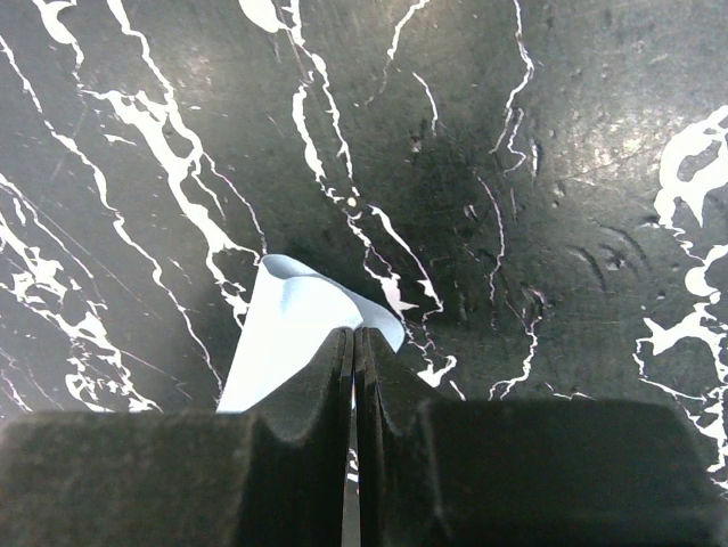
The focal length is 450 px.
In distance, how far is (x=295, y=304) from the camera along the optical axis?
158mm

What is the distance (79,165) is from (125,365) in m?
0.104

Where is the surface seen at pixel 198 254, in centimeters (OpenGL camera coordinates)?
(-6.4, 0.7, -17.3)

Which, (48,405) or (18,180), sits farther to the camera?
(48,405)

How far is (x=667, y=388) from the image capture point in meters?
0.148

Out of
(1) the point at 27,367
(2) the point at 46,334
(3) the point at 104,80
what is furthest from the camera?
(1) the point at 27,367

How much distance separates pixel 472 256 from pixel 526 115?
0.147 feet

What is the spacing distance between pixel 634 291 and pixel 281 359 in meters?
0.124

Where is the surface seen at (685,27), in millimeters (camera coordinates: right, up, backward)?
(72, 55, -100)

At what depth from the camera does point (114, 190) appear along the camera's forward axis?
0.551 ft

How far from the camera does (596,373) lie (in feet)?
0.499

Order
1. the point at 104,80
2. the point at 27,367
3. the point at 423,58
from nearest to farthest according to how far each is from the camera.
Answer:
the point at 423,58
the point at 104,80
the point at 27,367

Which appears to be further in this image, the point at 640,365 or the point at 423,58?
the point at 640,365

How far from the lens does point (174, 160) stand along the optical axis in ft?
0.505

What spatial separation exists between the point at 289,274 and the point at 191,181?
47 mm

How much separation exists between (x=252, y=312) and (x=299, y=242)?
33 millimetres

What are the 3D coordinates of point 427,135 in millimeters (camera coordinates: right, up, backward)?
(18, 39, -127)

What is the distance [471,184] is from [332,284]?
0.191ft

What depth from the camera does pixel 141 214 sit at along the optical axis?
0.558ft

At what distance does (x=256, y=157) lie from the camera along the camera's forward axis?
14.5 cm

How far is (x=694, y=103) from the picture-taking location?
0.107 meters

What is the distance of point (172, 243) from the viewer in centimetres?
17.3

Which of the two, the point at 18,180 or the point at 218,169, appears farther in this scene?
the point at 18,180
